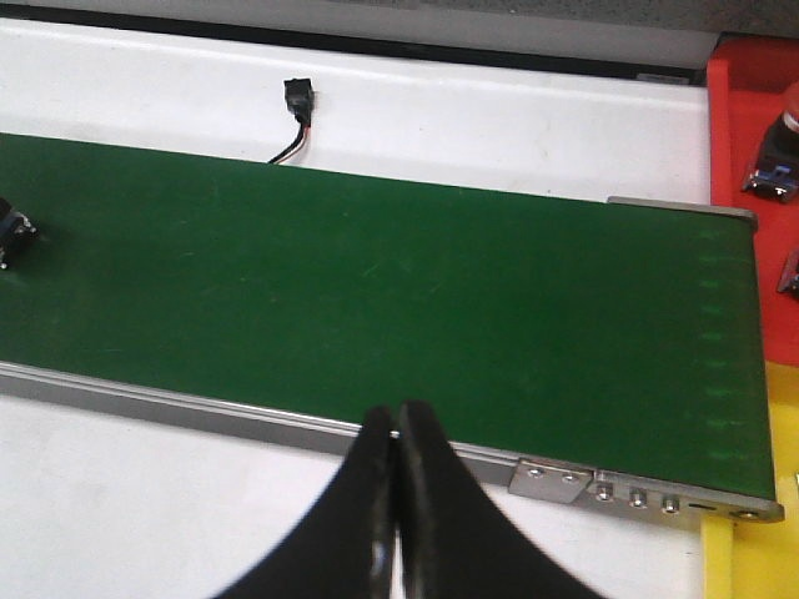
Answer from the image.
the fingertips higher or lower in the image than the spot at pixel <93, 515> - higher
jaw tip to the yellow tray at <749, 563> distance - 0.287 metres
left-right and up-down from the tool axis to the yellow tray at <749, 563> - right by 0.176 metres and down by 0.172 metres
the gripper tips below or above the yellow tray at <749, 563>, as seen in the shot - above
